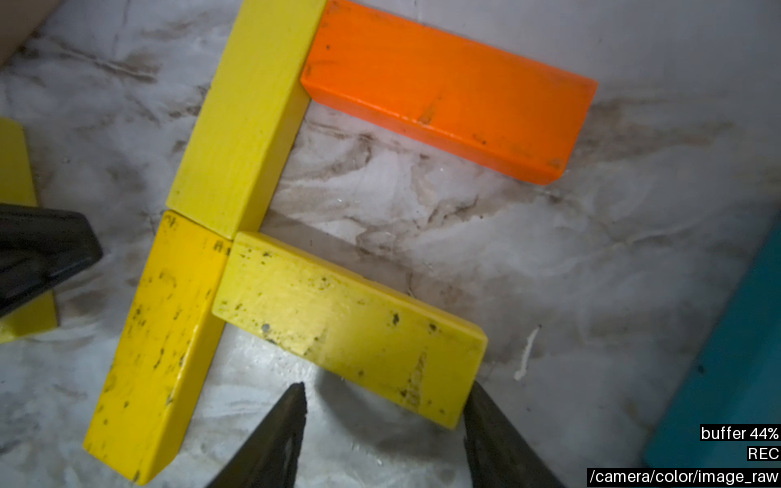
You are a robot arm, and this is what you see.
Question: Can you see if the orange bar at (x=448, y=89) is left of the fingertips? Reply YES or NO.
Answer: NO

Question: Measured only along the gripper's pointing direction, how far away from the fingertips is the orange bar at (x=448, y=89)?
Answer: 3.5 cm

